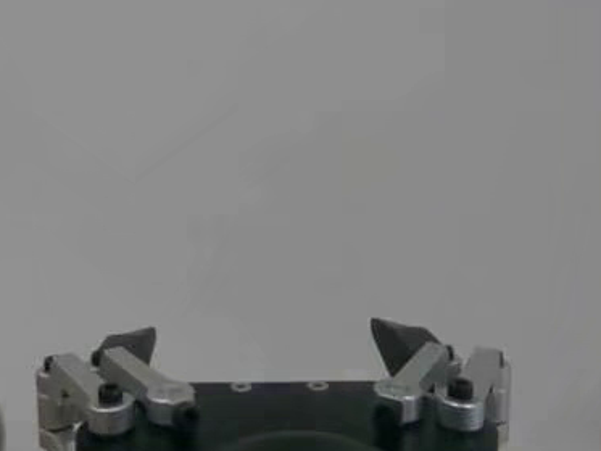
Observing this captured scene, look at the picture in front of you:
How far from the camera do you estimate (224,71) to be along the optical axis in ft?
1.67

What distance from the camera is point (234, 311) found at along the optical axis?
0.52 meters

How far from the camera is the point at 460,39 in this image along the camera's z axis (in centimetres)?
44.6

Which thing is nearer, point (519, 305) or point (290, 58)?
point (519, 305)

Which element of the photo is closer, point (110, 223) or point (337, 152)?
point (337, 152)

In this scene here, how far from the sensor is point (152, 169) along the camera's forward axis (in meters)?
0.54

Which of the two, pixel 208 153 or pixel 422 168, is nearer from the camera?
pixel 422 168

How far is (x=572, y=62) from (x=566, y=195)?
0.334 feet

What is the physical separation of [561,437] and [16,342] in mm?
574

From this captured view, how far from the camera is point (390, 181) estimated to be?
0.47 m

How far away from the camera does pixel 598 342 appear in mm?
427

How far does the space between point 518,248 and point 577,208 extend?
0.170 ft

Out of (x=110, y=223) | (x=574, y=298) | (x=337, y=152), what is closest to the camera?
(x=574, y=298)

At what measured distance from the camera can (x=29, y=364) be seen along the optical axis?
607mm

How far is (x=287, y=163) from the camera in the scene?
0.49 metres

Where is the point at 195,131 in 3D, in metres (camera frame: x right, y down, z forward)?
(-0.106, -0.094, 0.520)

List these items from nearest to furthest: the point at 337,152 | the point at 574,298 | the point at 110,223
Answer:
the point at 574,298
the point at 337,152
the point at 110,223

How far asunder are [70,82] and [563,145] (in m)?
0.49

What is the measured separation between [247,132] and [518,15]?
9.66 inches

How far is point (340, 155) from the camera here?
0.48 m

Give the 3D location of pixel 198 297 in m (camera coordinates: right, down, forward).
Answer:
(-0.103, 0.071, 0.527)

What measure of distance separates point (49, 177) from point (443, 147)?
43.6 centimetres

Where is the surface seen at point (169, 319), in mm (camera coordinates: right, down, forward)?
(-136, 97, 538)
